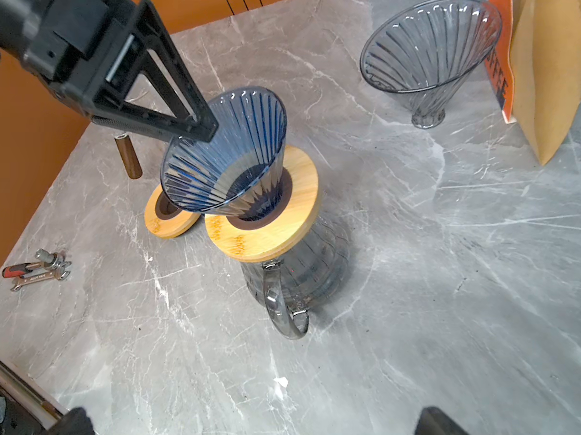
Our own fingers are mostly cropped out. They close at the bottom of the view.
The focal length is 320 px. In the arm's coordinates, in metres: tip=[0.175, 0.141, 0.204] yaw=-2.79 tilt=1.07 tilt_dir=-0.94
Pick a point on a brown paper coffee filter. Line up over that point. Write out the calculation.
Brown paper coffee filter: pixel (554, 63)
Going straight down, the gripper lands at: (370, 434)
Error right in the image ≈ 0.186 m
Error up in the image ≈ 0.226 m
Image right, in the arm's axes = (cos(yaw), sin(yaw)) = (cos(-2.79), sin(-2.79)) = (-0.939, -0.344)
Image up, in the arm's axes = (-sin(yaw), cos(yaw)) = (0.344, -0.939)
Move = error right × image right + error up × image up = 0.186 × (-0.939, -0.344) + 0.226 × (0.344, -0.939) = (-0.097, -0.276) m
Goal = tip + move = (0.175, 0.141) + (-0.097, -0.276) = (0.078, -0.135) m
Distance to move = √((-0.097)² + (-0.276)²) = 0.293 m
Already lined up (within 0.02 m)? 0.293 ≥ 0.02, so no
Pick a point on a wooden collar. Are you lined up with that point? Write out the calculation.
Wooden collar: pixel (287, 222)
Going straight down, the gripper lands at: (370, 434)
Error right in the image ≈ -0.018 m
Error up in the image ≈ 0.123 m
Image right, in the arm's axes = (cos(yaw), sin(yaw)) = (cos(-2.79), sin(-2.79)) = (-0.939, -0.344)
Image up, in the arm's axes = (-sin(yaw), cos(yaw)) = (0.344, -0.939)
Move = error right × image right + error up × image up = -0.018 × (-0.939, -0.344) + 0.123 × (0.344, -0.939) = (0.059, -0.109) m
Goal = tip + move = (0.175, 0.141) + (0.059, -0.109) = (0.234, 0.032) m
Distance to move = √(0.059² + (-0.109)²) = 0.124 m
Lined up (within 0.02 m)? 0.124 ≥ 0.02, so no
